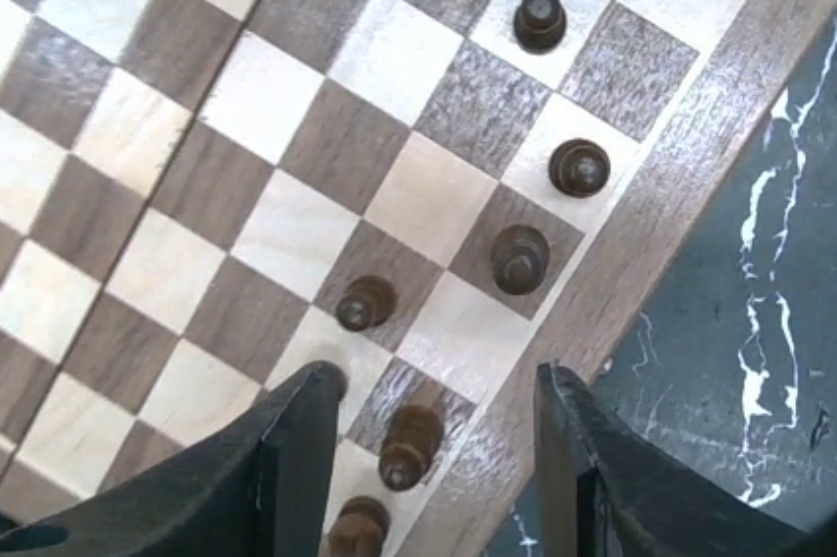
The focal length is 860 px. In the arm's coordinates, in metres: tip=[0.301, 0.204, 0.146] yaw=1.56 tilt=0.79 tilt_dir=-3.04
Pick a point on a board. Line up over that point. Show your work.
Board: at (132, 93)
Spot straight below the gripper: (483, 310)
Gap right in the picture ~ -0.106 m
Gap up in the picture ~ 0.065 m
Picture right, in the arm's axes = (cos(yaw), sin(yaw)) = (cos(1.56), sin(1.56)) = (0.011, 1.000)
Picture up, in the arm's axes = (-sin(yaw), cos(yaw)) = (-1.000, 0.011)
Move = gap right * picture right + gap up * picture up = -0.106 * (0.011, 1.000) + 0.065 * (-1.000, 0.011) = (-0.066, -0.105) m
Goal = tip + move = (0.301, 0.204) + (-0.066, -0.105) = (0.235, 0.099) m
Distance to move = sqrt((-0.066)**2 + (-0.105)**2) = 0.124 m
Lined up before moving (within 0.02 m)? 0.124 >= 0.02, so no
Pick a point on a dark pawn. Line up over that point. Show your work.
Dark pawn: at (538, 18)
Spot straight below the gripper: (483, 310)
Gap right in the picture ~ 0.017 m
Gap up in the picture ~ 0.079 m
Picture right, in the arm's axes = (cos(yaw), sin(yaw)) = (cos(1.56), sin(1.56)) = (0.011, 1.000)
Picture up, in the arm's axes = (-sin(yaw), cos(yaw)) = (-1.000, 0.011)
Move = gap right * picture right + gap up * picture up = 0.017 * (0.011, 1.000) + 0.079 * (-1.000, 0.011) = (-0.079, 0.018) m
Goal = tip + move = (0.301, 0.204) + (-0.079, 0.018) = (0.222, 0.222) m
Distance to move = sqrt((-0.079)**2 + 0.018**2) = 0.081 m
Lined up before moving (within 0.02 m)? 0.081 >= 0.02, so no
